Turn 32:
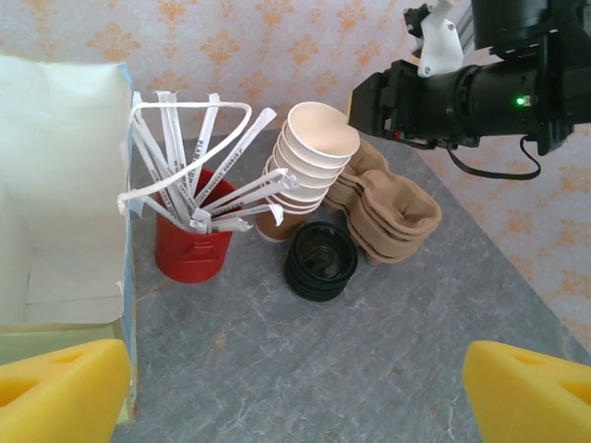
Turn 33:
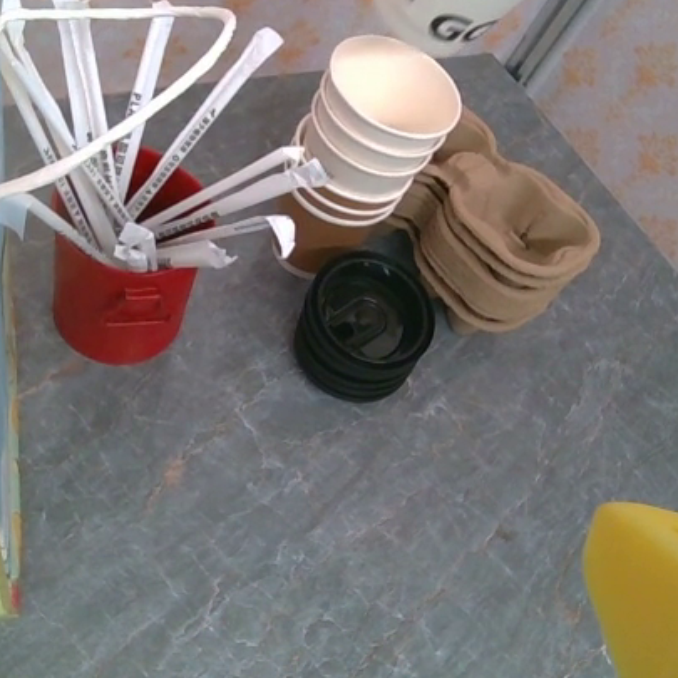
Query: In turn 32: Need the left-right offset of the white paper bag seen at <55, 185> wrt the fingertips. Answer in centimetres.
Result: 23.1 left
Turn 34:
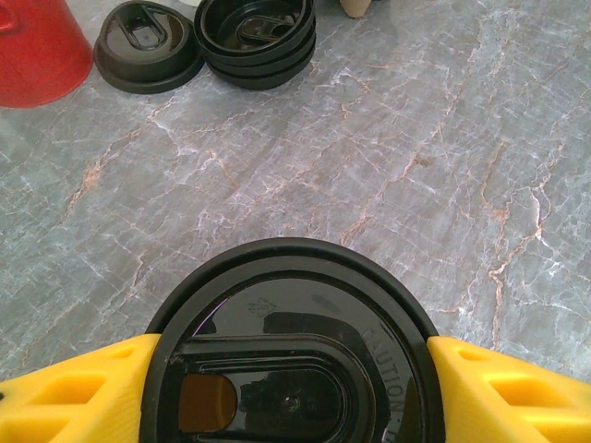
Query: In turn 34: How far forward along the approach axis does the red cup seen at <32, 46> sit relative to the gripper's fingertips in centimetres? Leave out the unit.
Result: 19.5
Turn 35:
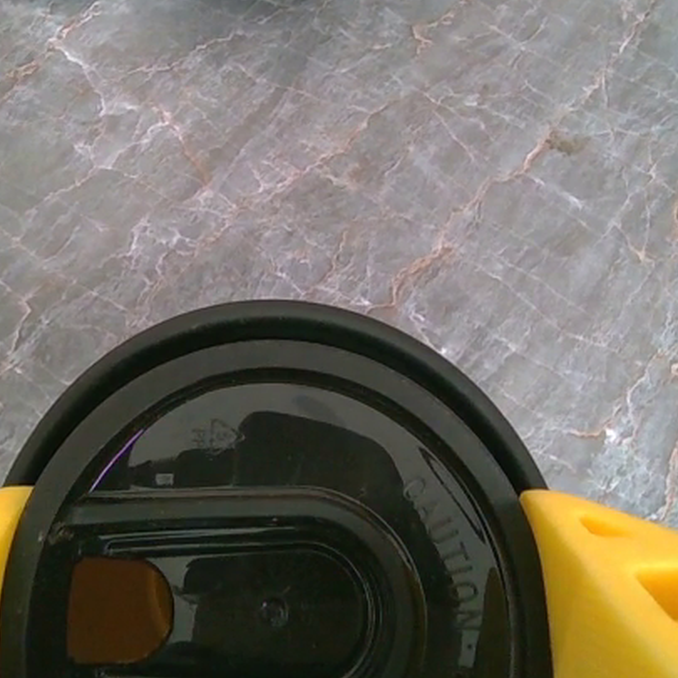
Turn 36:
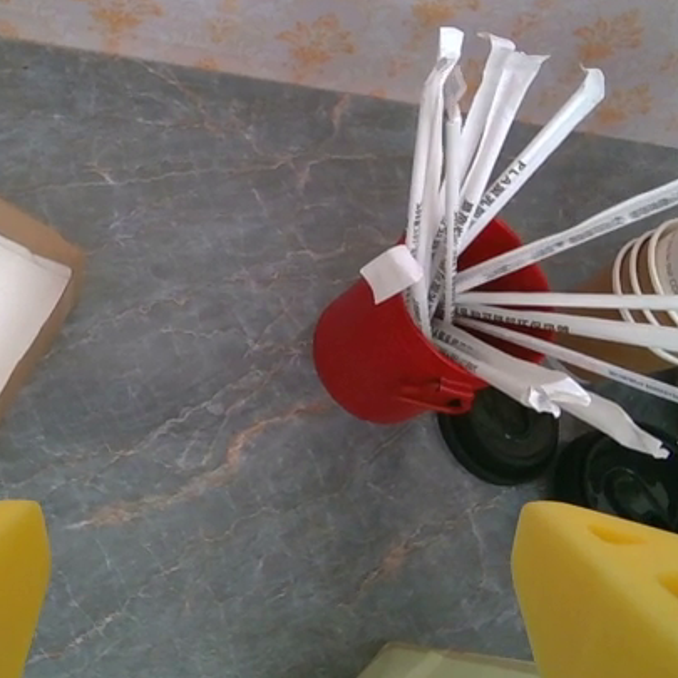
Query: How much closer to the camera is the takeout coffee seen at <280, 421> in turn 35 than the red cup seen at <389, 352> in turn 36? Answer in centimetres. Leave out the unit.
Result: 24.9
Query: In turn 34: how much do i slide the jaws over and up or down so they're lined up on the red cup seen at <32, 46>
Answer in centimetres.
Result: 17.6 left; 7.3 up
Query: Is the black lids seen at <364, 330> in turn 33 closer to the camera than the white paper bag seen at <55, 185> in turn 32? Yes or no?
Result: no
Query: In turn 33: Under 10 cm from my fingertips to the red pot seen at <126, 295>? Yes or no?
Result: no
